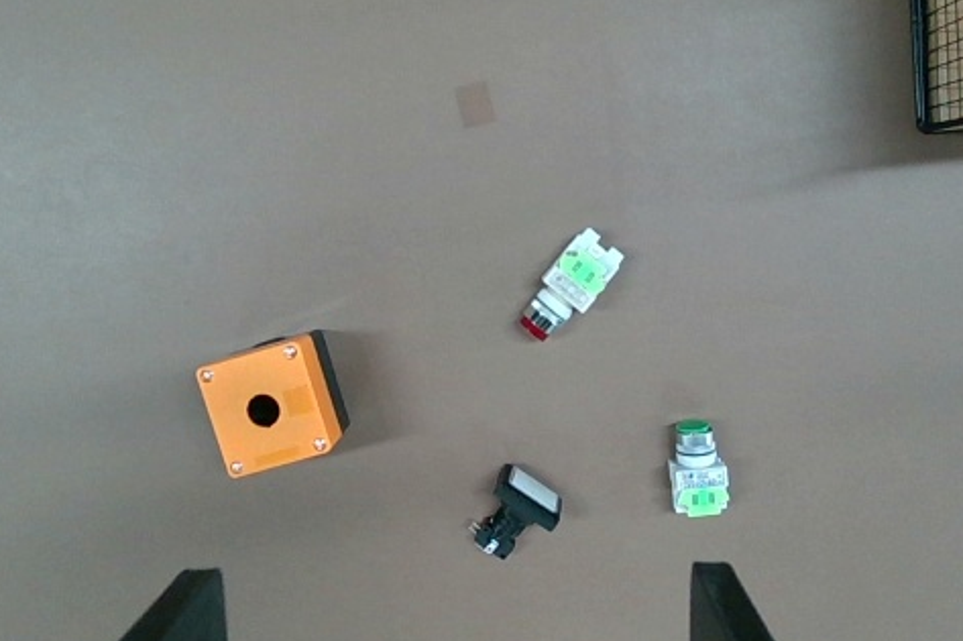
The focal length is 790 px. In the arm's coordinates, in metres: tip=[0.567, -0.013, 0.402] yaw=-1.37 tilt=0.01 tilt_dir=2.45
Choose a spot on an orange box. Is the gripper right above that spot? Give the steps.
Orange box: at (273, 399)
Spot straight below the gripper: (506, 317)
Offset right in the image ≈ -0.153 m
Offset up in the image ≈ -0.045 m
Image right, in the arm's axes = (cos(yaw), sin(yaw)) = (cos(-1.37), sin(-1.37)) = (0.199, -0.980)
Image up, in the arm's axes = (-sin(yaw), cos(yaw)) = (0.980, 0.199)
Move = offset right × image right + offset up × image up = -0.153 × (0.199, -0.980) + (-0.045) × (0.980, 0.199) = (-0.075, 0.141) m
New position = tip + move = (0.567, -0.013) + (-0.075, 0.141) = (0.492, 0.128) m
Length of the move = √((-0.075)² + 0.141²) = 0.160 m
Lined up (within 0.02 m)? 0.160 ≥ 0.02, so no
